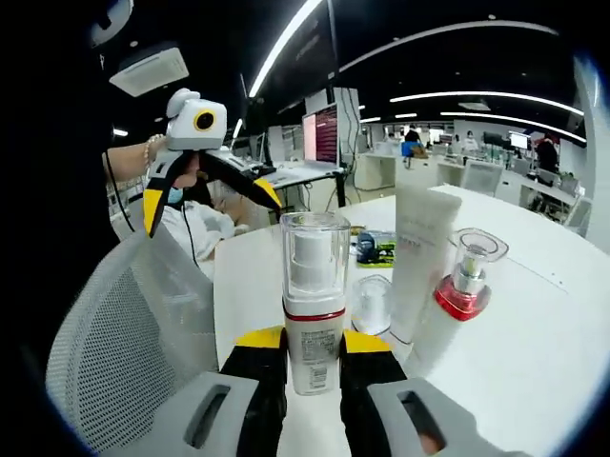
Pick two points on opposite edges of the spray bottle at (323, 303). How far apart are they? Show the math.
Physical size ≈ 2.7 cm
Endpoints: (283, 304), (346, 303)
Size in the image = √((346 − 283)² + (304 − 303)²) = 63 px
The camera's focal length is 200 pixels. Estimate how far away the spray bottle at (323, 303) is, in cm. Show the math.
Depth = focal length × physical size ÷ size in the image = 200 × 2.7 ÷ 63 = 8.6 cm
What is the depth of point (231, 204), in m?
1.737
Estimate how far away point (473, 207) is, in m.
0.612
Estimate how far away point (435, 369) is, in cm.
12.6
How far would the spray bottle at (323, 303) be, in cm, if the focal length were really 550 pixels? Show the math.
Depth = focal length × physical size ÷ size in the image = 550 × 2.7 ÷ 63 = 23.6 cm
